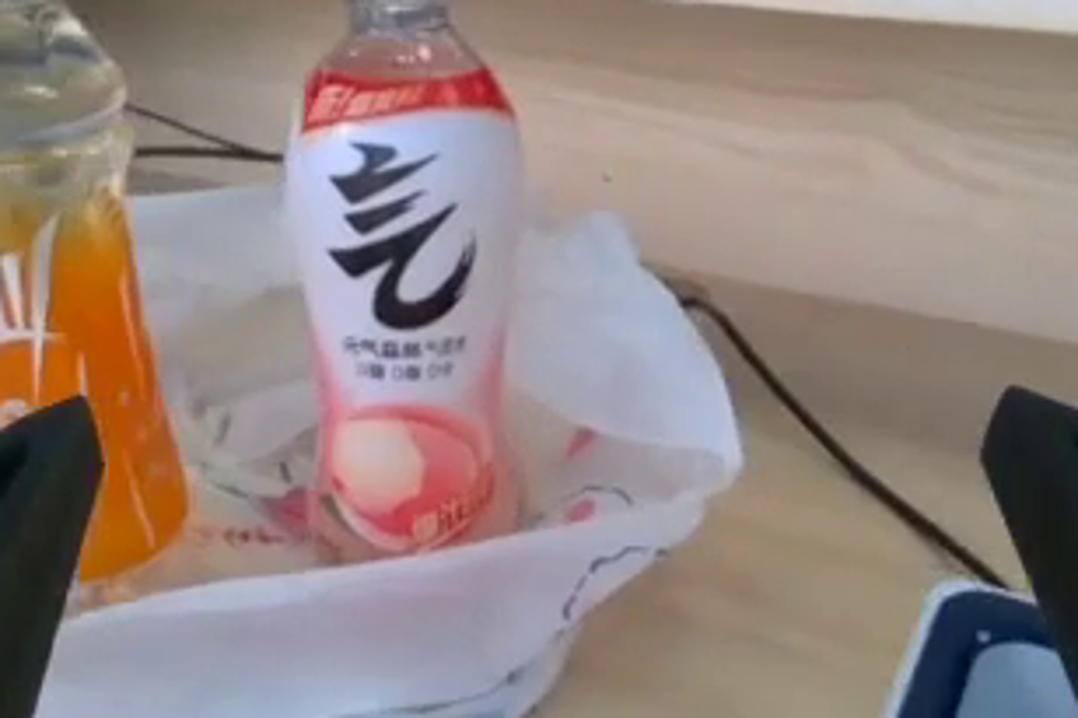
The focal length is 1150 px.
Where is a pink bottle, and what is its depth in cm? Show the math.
Position in the image: (407, 180)
Edge pixels: (292, 236), (516, 236)
Span in the image = 516 - 292 = 224 px
Physical span ~ 5.7 cm
Distance from the camera = focal length * physical span / span in the image = 1150 * 5.7 / 224 = 29.3 cm
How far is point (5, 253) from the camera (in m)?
0.297
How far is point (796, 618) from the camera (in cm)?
36.7
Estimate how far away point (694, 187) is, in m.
0.590
